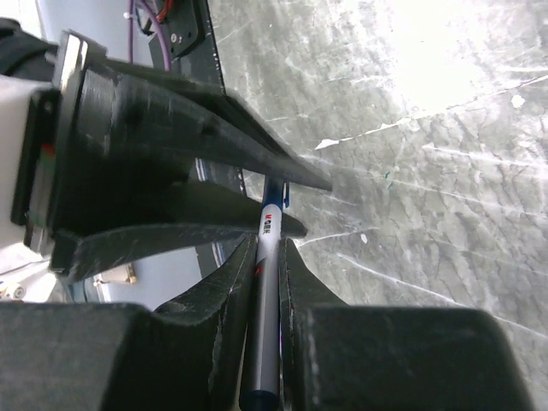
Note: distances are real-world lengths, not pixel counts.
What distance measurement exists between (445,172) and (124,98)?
207 millimetres

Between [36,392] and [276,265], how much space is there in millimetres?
99

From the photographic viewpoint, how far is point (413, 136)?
243 mm

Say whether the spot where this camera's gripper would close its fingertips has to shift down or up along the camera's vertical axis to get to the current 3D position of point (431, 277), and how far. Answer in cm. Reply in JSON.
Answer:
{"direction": "down", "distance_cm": 3.7}

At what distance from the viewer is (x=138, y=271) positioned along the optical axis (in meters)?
0.593

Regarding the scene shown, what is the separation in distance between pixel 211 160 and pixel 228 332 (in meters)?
0.080

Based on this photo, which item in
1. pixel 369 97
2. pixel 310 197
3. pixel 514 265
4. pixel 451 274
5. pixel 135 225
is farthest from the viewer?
pixel 310 197

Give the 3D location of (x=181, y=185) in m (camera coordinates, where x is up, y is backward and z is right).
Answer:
(0.008, -0.149, -0.044)

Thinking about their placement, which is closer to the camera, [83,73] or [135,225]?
[83,73]

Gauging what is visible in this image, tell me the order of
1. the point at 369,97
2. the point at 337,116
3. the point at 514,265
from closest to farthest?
the point at 514,265, the point at 369,97, the point at 337,116

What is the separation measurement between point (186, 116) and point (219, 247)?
307 millimetres

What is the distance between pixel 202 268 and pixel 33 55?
344 mm

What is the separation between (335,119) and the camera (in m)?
0.284

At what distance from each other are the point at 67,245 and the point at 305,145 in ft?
0.750

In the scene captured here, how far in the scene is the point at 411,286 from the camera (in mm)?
262

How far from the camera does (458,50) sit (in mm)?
216

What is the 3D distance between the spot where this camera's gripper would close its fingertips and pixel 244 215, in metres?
0.028

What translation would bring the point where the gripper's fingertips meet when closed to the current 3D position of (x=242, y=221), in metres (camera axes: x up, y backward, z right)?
(0.010, -0.020, -0.014)

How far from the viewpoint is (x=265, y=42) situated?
323mm

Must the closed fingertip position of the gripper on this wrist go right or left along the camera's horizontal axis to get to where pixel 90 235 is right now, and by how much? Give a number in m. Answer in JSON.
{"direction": "left", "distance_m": 0.061}

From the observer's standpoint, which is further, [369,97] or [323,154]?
[323,154]

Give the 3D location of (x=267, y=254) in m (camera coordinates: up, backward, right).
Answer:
(-0.020, -0.131, -0.005)

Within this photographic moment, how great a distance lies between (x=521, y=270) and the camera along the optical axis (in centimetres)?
21.1

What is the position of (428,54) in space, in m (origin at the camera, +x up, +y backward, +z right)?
(0.102, -0.228, 0.101)

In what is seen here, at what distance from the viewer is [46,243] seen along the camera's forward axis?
116mm

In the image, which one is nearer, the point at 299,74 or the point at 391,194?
the point at 391,194

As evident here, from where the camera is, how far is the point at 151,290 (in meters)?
0.570
